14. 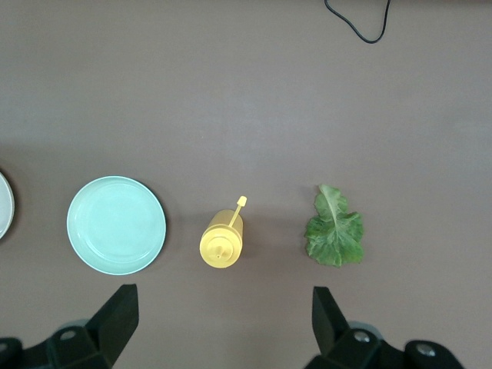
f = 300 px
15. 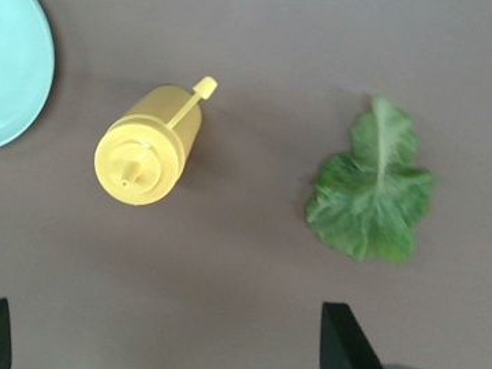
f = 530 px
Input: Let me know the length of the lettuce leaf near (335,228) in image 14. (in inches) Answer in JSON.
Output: {"result_in": 6}
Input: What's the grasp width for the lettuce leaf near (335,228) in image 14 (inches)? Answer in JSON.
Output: {"result_in": 4}
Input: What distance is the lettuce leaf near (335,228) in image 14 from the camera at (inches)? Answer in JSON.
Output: {"result_in": 23}
